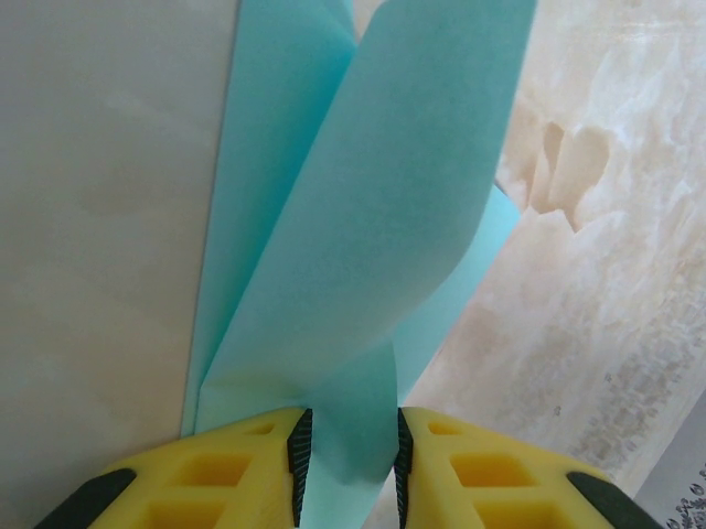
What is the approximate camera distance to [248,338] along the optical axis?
0.071 metres

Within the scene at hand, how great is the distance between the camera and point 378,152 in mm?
62

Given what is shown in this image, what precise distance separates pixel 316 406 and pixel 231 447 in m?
0.021

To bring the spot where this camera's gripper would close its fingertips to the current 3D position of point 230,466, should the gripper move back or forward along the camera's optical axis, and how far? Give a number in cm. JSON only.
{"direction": "back", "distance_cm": 2.3}

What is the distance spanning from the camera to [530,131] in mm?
99

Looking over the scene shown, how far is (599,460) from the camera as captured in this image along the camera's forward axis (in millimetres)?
313

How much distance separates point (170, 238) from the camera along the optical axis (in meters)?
0.060

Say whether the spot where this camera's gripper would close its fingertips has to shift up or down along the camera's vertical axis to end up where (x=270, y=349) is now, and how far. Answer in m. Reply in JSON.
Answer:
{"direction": "up", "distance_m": 0.021}

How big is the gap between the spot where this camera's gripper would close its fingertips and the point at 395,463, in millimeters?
14

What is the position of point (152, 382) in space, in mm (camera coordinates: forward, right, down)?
(68, -30, 18)

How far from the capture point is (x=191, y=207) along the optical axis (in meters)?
0.060

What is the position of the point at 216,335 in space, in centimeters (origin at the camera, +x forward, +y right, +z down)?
(7.1, -2.1, 1.1)

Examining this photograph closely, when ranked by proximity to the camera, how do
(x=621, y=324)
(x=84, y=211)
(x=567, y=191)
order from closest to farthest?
(x=84, y=211), (x=567, y=191), (x=621, y=324)

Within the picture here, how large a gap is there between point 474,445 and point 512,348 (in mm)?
78

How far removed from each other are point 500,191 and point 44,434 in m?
0.098

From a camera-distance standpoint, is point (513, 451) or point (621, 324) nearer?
point (513, 451)

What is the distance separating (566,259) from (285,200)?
0.107 m

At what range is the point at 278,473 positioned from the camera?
7.0 centimetres

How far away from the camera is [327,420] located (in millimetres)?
90

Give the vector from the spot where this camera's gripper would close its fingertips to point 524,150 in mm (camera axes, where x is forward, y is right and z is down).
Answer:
(7, 41, -62)

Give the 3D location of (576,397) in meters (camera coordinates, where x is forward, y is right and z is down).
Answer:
(0.210, 0.113, 0.063)

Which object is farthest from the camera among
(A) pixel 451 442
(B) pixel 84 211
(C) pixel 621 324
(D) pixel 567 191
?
(C) pixel 621 324

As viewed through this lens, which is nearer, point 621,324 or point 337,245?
point 337,245

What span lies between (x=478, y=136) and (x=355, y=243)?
0.078 ft

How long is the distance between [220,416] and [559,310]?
124mm

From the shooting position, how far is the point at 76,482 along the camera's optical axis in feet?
0.220
